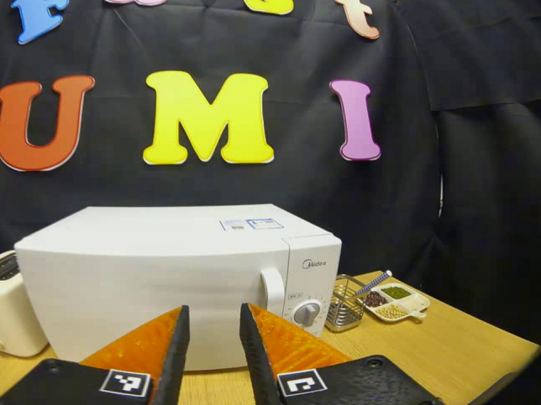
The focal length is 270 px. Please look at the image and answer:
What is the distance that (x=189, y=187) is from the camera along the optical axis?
62.6 cm

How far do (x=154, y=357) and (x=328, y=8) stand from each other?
1132 millimetres

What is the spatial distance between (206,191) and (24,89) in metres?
0.61

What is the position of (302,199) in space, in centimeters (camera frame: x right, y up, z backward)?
(8.9, 1.0, -73.2)

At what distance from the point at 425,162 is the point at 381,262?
1.487ft

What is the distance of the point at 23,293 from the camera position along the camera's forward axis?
0.23 metres

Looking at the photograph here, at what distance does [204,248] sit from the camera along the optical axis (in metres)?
0.27

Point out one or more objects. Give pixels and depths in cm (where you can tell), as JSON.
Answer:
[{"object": "white microwave oven", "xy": [154, 285], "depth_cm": 24.4}, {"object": "wire basket", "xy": [344, 302]}]

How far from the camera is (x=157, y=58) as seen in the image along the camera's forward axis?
22.20 inches

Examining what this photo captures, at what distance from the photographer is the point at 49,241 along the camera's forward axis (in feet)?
0.71

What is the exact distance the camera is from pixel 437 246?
938 mm

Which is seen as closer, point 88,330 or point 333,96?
point 88,330

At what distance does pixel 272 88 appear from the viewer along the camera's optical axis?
0.68 meters

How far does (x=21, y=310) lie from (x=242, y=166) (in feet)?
1.94

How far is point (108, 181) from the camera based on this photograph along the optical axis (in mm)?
553

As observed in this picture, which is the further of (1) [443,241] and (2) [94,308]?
(1) [443,241]

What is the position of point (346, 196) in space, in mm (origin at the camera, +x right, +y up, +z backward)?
(230, 17, -786)

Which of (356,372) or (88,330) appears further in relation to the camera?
(88,330)
